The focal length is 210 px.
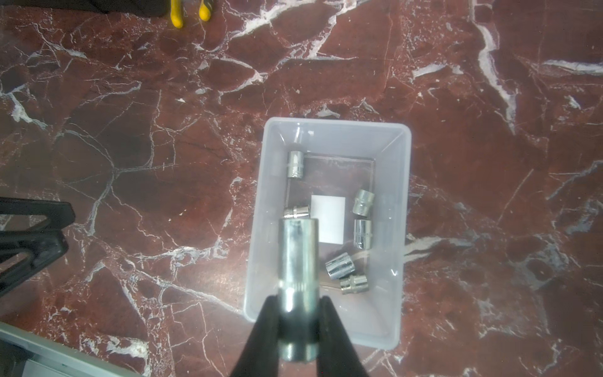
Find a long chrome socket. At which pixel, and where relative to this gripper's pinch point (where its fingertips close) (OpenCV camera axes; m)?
(298, 276), offset (0.001, -0.019, -0.016)

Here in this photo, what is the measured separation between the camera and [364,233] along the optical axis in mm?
202

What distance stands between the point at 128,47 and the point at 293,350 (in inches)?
15.06

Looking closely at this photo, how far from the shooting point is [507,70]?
21.6cm

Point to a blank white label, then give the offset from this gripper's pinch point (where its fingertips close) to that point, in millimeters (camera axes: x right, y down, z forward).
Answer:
[327, 221], offset (33, -16, 128)

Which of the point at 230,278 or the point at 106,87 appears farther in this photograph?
the point at 106,87

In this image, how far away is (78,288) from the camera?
0.26 m

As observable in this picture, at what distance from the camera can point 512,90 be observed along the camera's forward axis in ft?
0.70

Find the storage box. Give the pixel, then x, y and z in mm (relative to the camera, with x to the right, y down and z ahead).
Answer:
(401, 227), at (74, 27, 147)

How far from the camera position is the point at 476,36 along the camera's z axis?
0.22m

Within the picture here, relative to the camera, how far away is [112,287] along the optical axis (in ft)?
0.82

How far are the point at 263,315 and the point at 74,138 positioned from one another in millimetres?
365

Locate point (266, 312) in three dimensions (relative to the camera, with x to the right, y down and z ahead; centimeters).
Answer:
(-1.0, 4.1, 7.4)

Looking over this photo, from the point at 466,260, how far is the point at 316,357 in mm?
211

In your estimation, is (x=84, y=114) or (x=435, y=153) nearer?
(x=435, y=153)

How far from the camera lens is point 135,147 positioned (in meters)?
0.27

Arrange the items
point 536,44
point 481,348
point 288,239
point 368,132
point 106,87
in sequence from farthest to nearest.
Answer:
point 106,87
point 536,44
point 481,348
point 368,132
point 288,239

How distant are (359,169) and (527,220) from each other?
16.0cm

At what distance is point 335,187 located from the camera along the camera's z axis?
0.23 metres

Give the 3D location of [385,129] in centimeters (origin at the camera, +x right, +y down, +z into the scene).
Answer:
(6.7, -3.9, 15.8)
